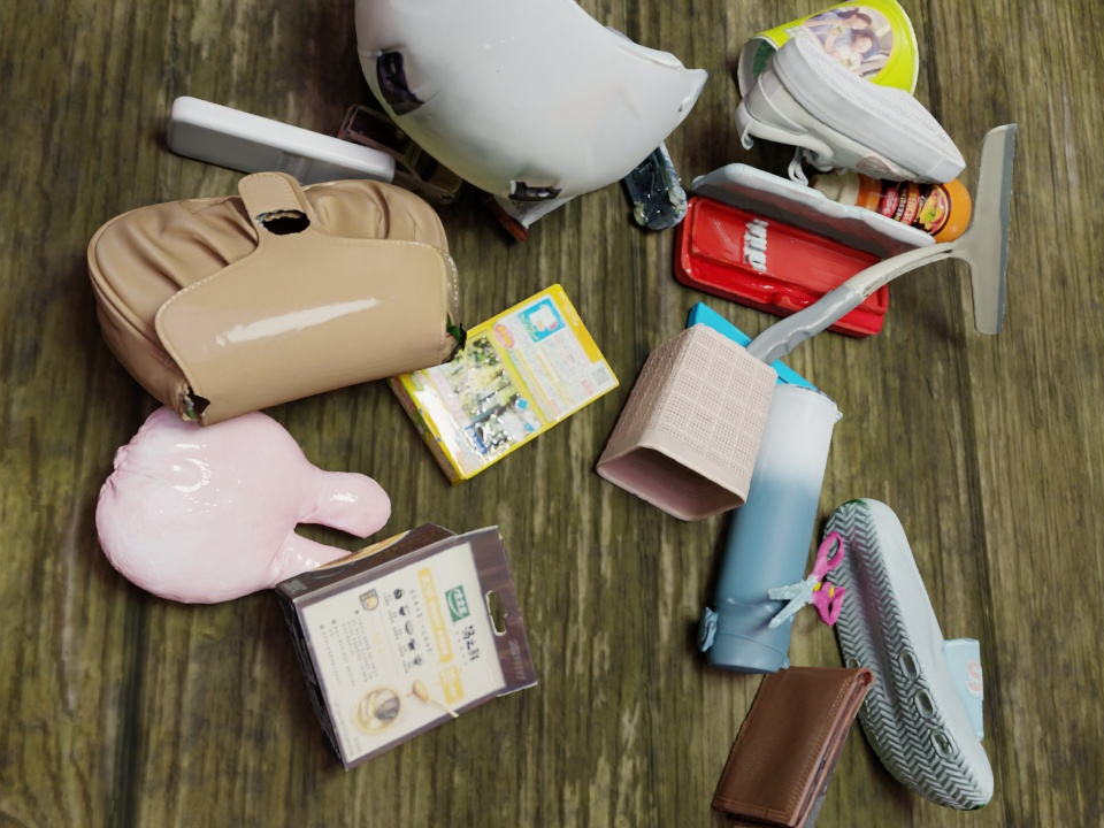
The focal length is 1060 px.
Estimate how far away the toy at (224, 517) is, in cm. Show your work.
Edges: (96, 502), (391, 513)
Real span across the view ≈ 17.5 cm
Apparent span = √((391 - 96)² + (513 - 502)²) = 295 px
Distance from the camera = focal length · real span / apparent span = 1060 · 17.5 / 295 = 62.9 cm
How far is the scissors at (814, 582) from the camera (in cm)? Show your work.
Edges: (832, 531), (832, 625)
Real span across the view ≈ 6.8 cm
Apparent span = 625 - 531 = 94 px
Distance from the camera = focal length · real span / apparent span = 1060 · 6.8 / 94 = 76.7 cm
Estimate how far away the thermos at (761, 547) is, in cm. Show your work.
Edges: (797, 386), (739, 671)
Real span across the view ≈ 22.0 cm
Apparent span = √((797 - 739)² + (671 - 386)²) = 291 px
Distance from the camera = focal length · real span / apparent span = 1060 · 22.0 / 291 = 80.1 cm
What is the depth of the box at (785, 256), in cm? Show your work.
Edges: (676, 227), (888, 299)
Real span across the view ≈ 18.0 cm
Apparent span = √((888 - 676)² + (299 - 227)²) = 224 px
Distance from the camera = focal length · real span / apparent span = 1060 · 18.0 / 224 = 85.2 cm
